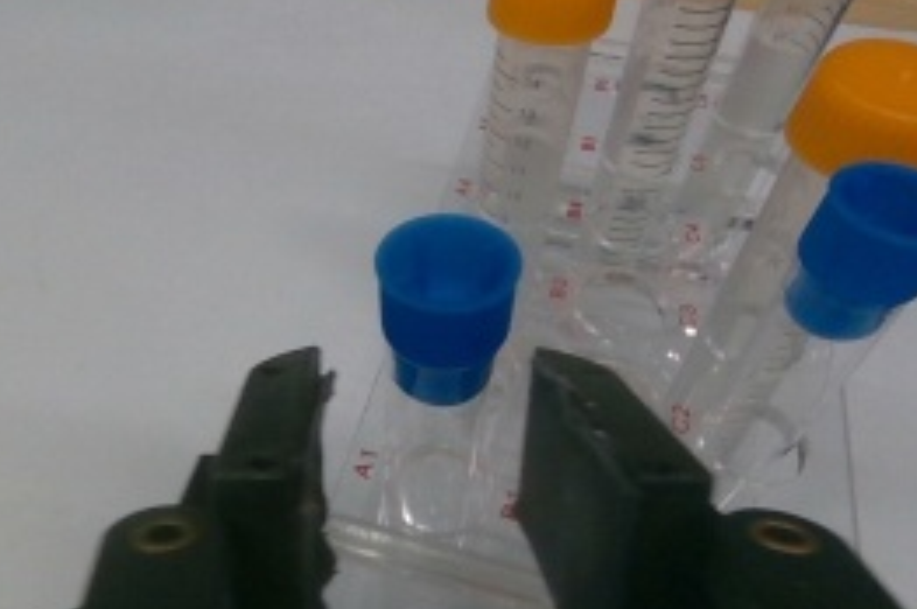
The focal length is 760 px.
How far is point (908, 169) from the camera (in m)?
0.094
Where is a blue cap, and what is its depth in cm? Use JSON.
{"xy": [446, 257], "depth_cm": 8.1}
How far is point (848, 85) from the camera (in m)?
0.100
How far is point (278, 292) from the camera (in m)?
0.241
